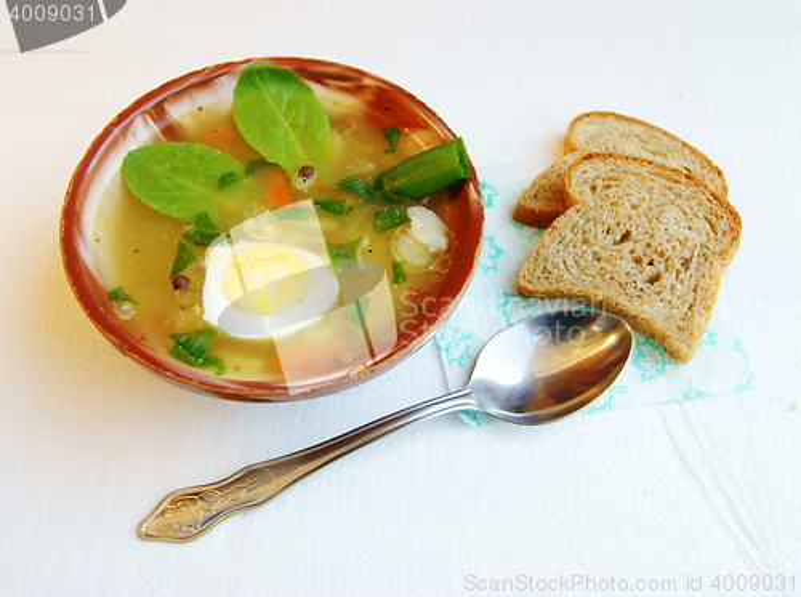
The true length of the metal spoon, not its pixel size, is 18.6 cm.
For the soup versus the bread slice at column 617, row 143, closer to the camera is the soup.
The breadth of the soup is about 11.9 cm.
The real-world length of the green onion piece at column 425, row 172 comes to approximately 3.3 cm.
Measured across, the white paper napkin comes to 11.0 cm.
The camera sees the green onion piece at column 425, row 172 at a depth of 27.6 cm.
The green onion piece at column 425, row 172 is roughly 1.4 cm across.
